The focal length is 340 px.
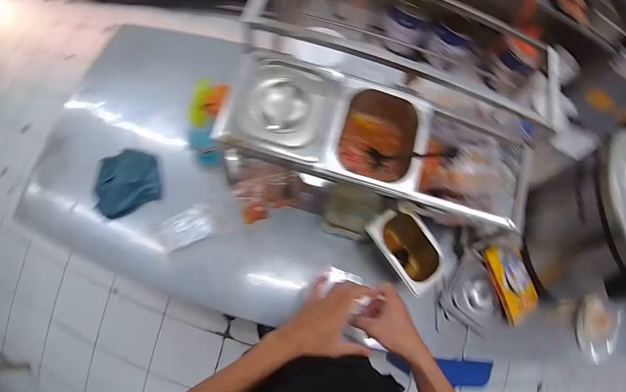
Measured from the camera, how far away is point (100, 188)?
2.266 feet

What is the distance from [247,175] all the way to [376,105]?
316 mm

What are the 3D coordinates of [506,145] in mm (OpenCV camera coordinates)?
(509, -124, 788)

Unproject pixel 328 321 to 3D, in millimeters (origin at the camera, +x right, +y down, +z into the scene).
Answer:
(24, 195, 505)

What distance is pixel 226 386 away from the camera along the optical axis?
0.438 m

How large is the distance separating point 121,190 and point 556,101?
0.952m

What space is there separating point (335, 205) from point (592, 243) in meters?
0.780

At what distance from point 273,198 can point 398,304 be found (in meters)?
0.377

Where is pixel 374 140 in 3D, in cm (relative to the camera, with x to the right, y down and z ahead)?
(11.9, -10.8, 65.1)

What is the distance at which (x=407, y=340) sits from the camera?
0.470 metres

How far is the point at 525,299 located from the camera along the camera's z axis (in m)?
0.712

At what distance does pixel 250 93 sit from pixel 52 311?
61.82 inches

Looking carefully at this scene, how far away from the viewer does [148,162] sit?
68.6 centimetres

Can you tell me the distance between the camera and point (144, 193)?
708mm

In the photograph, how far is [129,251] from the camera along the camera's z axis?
720mm

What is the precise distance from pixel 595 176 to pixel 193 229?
34.34 inches

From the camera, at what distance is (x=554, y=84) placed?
0.523 m

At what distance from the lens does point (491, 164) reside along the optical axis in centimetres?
74.4
